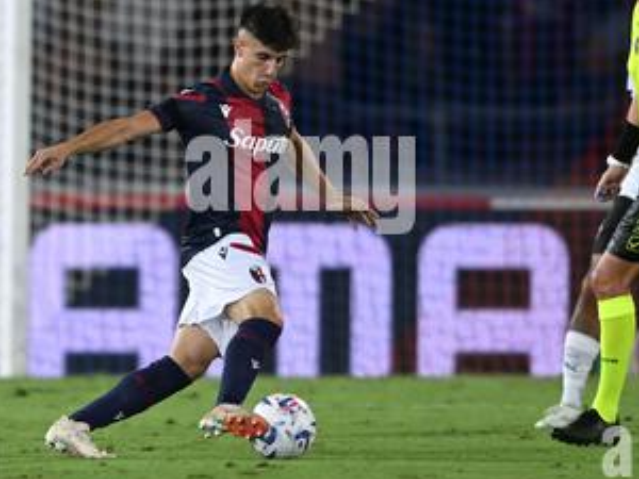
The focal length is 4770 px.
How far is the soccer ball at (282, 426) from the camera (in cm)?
1648.4
